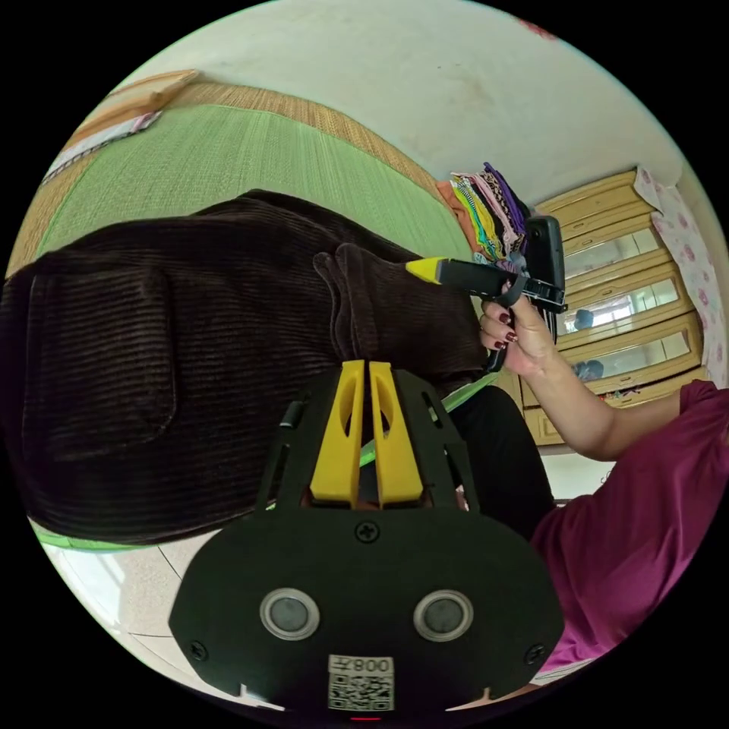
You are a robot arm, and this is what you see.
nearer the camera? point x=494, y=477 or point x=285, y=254 It's point x=285, y=254.
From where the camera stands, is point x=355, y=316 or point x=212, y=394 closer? The closer one is point x=212, y=394.
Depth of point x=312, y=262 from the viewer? Somewhere near 28.8 centimeters.
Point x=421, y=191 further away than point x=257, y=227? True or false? true
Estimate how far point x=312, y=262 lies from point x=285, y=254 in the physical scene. Approximately 4.3 centimeters.
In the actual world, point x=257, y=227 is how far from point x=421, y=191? About 93.8 centimeters.
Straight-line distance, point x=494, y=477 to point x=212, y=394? Estimated: 62.4 centimeters.
